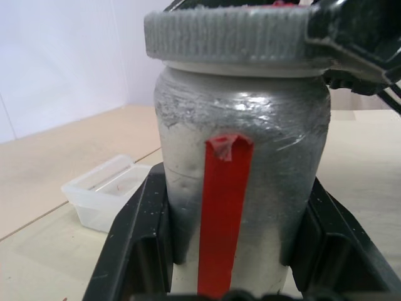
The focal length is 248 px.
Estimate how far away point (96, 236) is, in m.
0.23
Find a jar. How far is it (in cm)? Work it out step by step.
Location: (241, 188)
Edge pixels: (163, 158), (324, 141)
Apparent span = √((324 − 163)² + (158 − 141)²) = 162 px
Actual span ≈ 4.0 cm
Distance = focal length × actual span ÷ apparent span = 248 × 4.0 ÷ 162 = 6.1 cm
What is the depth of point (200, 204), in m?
0.06
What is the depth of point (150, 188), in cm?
7.2
